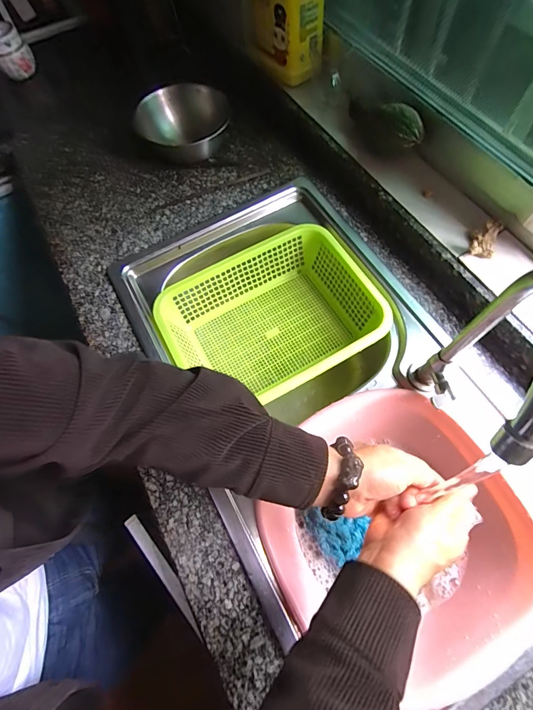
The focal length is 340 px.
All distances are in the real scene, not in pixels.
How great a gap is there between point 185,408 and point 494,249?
1.629 ft

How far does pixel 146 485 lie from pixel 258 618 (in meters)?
0.207

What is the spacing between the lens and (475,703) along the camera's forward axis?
34.4 cm

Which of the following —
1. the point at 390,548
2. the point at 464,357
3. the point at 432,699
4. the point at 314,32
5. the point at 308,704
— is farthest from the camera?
the point at 314,32

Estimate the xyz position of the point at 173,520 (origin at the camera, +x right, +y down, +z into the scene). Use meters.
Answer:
(-0.117, 0.211, 0.438)

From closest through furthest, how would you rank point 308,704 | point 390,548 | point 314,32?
point 308,704 → point 390,548 → point 314,32

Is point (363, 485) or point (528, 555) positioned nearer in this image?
point (363, 485)

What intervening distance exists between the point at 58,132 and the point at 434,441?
0.981 m

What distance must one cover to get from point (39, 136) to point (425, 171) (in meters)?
0.824

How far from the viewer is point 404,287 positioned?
548 millimetres

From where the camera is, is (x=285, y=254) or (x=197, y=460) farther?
(x=285, y=254)

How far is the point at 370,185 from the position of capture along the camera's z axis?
57.3 cm

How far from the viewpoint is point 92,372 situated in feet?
0.877

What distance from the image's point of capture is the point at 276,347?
62.3 cm

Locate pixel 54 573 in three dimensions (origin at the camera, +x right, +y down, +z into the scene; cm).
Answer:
(-27.3, 28.2, 44.7)

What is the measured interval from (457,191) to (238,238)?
14.50 inches

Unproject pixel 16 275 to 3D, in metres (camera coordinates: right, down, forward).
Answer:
(-0.705, -0.224, 0.978)

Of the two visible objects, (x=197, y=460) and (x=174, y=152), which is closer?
(x=197, y=460)

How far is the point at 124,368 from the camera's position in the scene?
286mm

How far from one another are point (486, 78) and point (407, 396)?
0.578 metres

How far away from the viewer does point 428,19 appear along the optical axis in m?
0.673

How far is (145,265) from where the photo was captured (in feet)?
1.979

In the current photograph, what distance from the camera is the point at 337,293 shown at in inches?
25.14
